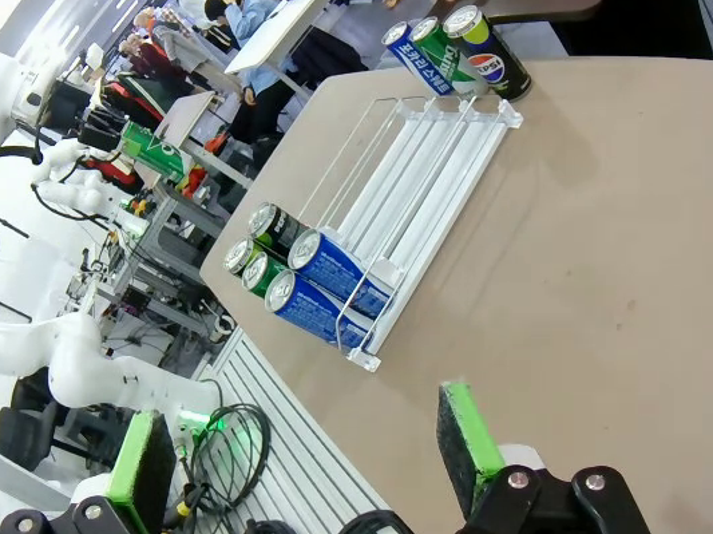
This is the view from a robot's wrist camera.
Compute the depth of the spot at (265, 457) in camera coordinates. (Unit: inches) The camera is 36.0 inches from the spot at (265, 457).
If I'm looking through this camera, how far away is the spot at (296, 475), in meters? It's roughly 0.836 meters from the lens.
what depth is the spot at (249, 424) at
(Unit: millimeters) Close to 1002 millimeters.
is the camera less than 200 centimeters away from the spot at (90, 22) No
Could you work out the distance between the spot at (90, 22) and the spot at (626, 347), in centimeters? Somewhere around 501.1 centimeters.
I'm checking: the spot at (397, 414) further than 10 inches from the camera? Yes
